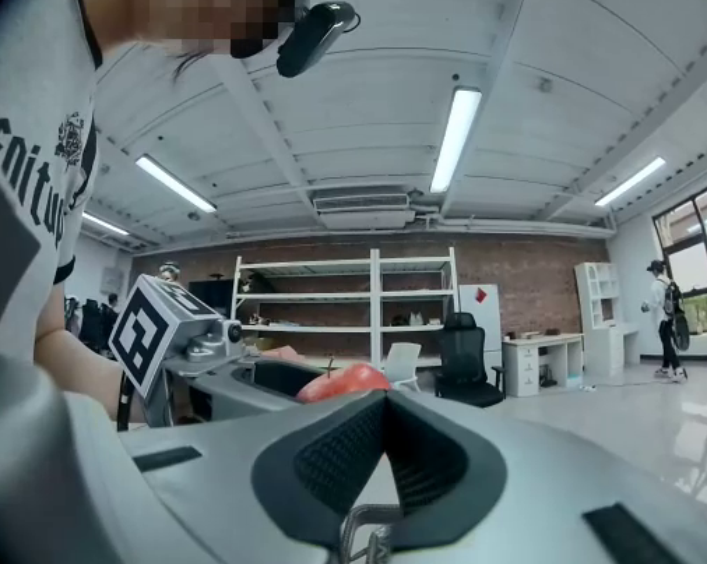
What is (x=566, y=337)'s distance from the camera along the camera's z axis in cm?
177.2

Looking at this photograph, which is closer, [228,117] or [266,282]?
[228,117]

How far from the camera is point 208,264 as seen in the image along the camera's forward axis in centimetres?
339.5

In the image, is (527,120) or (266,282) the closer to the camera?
(527,120)

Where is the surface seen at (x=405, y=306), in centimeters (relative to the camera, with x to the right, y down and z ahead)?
(63.4, 30.1, 252.0)

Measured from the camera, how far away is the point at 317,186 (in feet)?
7.253

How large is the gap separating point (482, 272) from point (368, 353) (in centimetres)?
186.1

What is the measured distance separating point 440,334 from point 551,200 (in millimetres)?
2531

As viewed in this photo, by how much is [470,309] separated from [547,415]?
1294mm

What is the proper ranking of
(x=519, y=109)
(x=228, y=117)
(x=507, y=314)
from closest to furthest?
(x=519, y=109), (x=228, y=117), (x=507, y=314)

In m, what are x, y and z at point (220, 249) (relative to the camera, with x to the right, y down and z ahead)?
(-2.300, -0.550, 3.428)

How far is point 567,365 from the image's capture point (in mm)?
1706

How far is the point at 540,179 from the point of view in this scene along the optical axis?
1766mm

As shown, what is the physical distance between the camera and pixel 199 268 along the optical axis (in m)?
3.421

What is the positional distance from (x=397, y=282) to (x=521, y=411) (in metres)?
2.010

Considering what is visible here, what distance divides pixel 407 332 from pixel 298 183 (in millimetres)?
2095

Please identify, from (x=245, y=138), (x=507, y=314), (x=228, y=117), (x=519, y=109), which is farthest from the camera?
(x=507, y=314)

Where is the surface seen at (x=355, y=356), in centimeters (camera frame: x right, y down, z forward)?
(1.1, 92.1, 255.0)

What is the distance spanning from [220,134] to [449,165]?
6.725 feet

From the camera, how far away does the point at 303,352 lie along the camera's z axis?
2703 mm

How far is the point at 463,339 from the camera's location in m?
1.651

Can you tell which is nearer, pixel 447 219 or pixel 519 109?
pixel 519 109

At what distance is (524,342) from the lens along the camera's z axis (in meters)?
1.885
